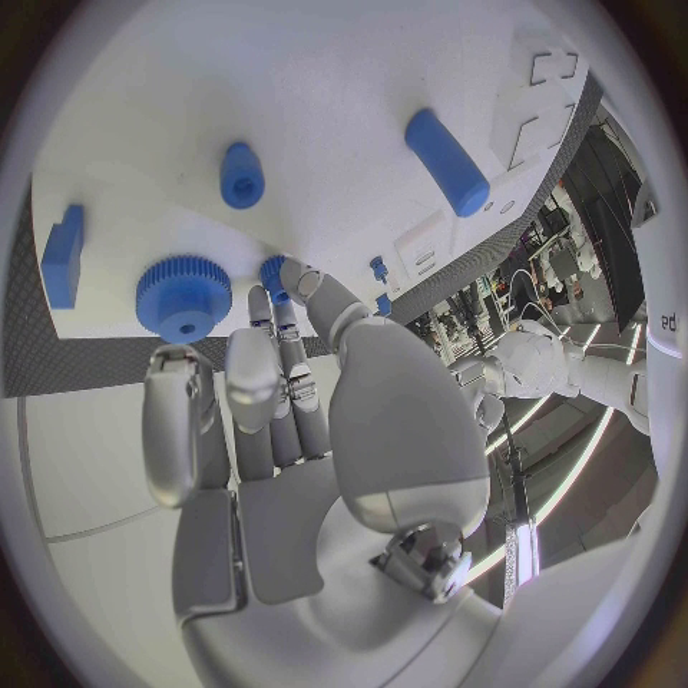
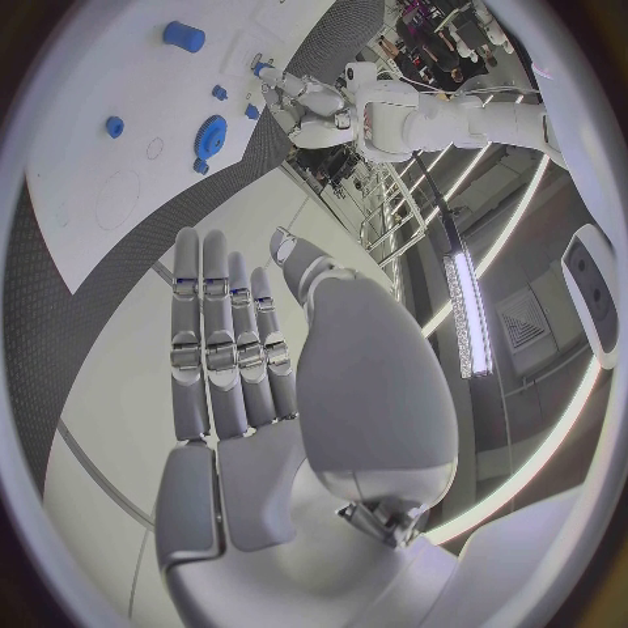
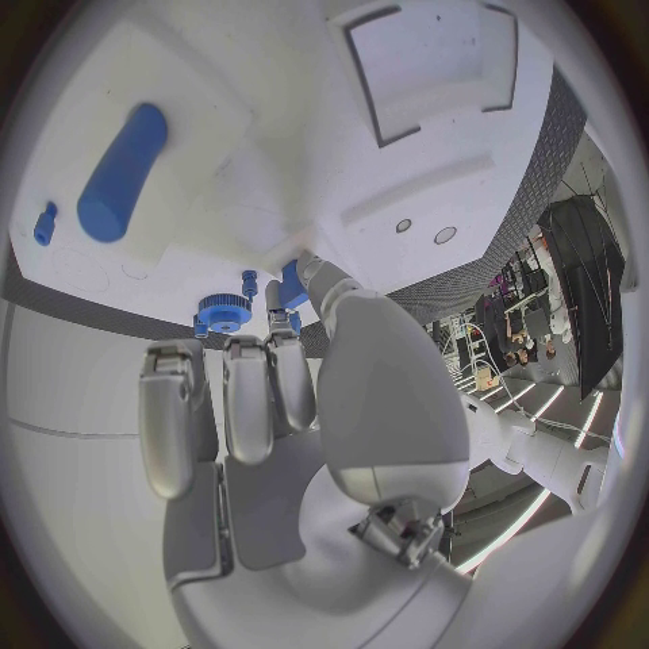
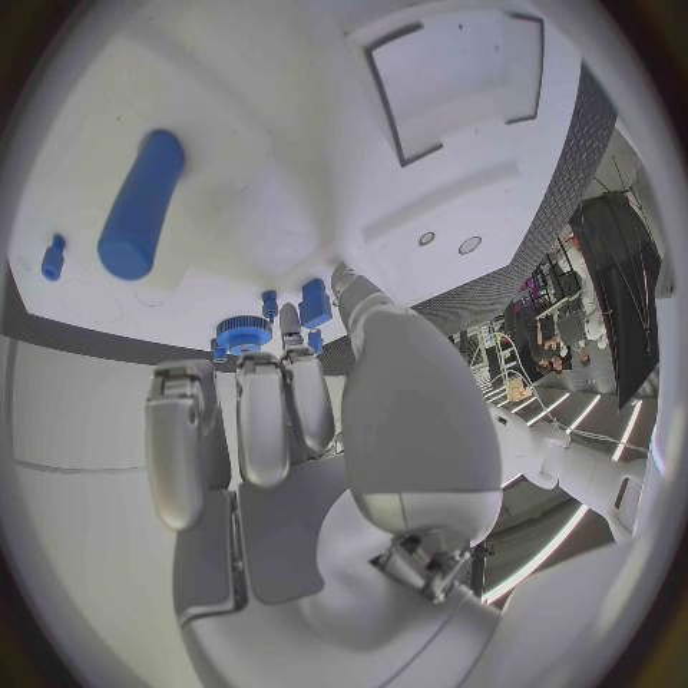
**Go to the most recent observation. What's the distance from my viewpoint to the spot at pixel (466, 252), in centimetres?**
14.8

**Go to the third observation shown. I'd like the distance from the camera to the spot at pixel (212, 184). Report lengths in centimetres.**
7.7

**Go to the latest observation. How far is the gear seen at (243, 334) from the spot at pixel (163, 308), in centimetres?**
8.2

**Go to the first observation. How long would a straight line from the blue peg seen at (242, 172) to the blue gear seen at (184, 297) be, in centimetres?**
7.6

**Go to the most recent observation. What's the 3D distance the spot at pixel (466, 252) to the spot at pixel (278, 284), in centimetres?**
17.0

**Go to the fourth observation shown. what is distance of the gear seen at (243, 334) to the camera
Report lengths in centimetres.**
18.6

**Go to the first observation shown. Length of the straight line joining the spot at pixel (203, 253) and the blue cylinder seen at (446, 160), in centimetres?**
12.0

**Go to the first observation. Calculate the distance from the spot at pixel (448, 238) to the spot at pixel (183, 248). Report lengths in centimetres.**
23.9

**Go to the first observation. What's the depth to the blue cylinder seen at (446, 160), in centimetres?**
5.3

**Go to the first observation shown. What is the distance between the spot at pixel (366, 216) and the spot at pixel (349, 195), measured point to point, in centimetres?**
3.0

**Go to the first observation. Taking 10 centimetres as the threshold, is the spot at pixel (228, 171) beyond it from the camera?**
no

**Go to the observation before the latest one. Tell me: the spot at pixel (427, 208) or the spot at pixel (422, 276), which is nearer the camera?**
spot at pixel (427, 208)

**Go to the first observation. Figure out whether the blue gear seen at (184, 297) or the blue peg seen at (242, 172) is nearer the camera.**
blue peg

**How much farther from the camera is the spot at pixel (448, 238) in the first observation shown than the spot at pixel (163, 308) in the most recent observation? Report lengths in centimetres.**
5.7

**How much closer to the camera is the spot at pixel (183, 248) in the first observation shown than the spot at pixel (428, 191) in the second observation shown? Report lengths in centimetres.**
262.8

